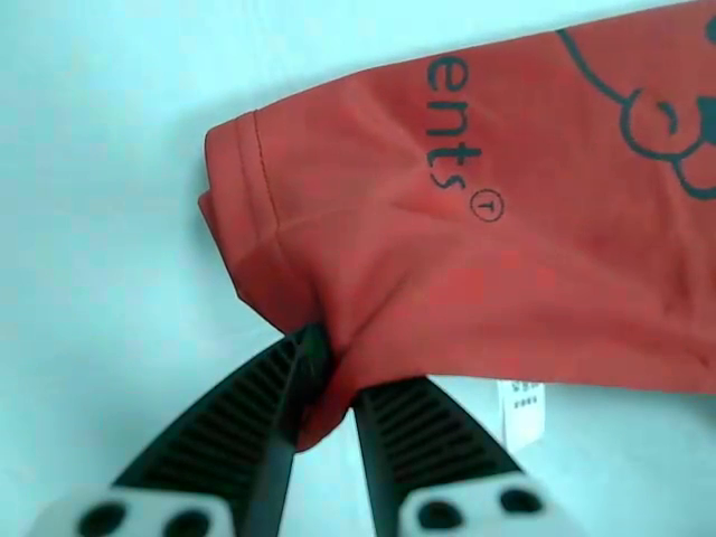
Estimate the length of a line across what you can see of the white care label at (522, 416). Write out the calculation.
Physical span: about 1.7 cm
Edges: (501, 416), (544, 416)
Apparent span = 544 - 501 = 43 px
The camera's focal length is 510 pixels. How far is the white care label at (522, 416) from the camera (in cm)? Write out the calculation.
Depth = focal length * physical span / apparent span = 510 * 1.7 / 43 = 20.2 cm
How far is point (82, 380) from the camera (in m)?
0.21
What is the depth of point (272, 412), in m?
0.10
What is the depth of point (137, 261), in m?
0.19
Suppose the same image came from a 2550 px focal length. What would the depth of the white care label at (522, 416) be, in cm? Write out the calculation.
Depth = focal length * physical span / apparent span = 2550 * 1.7 / 43 = 100.8 cm
